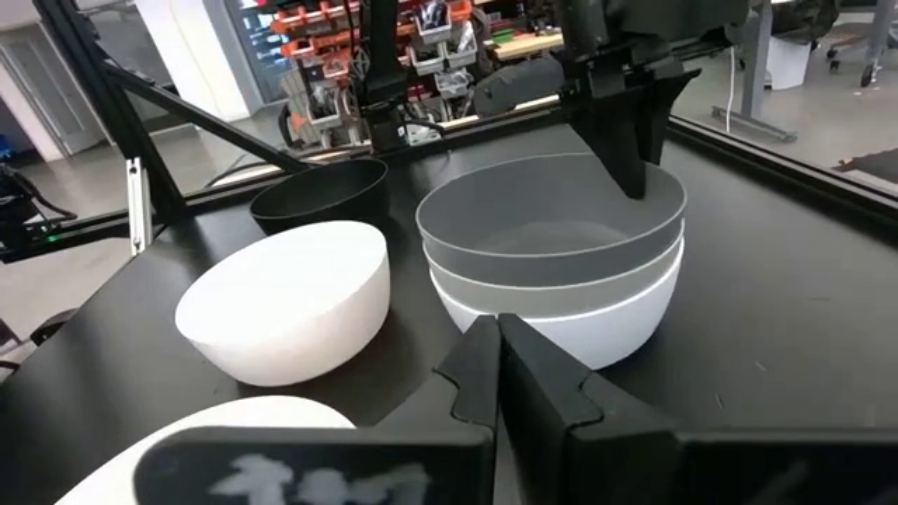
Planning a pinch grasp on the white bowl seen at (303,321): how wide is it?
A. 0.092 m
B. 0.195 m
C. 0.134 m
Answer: C. 0.134 m
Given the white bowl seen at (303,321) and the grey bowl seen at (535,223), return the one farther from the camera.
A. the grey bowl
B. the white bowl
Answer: A. the grey bowl
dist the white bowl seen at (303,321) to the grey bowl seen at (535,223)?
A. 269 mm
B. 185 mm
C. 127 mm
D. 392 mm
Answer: B. 185 mm
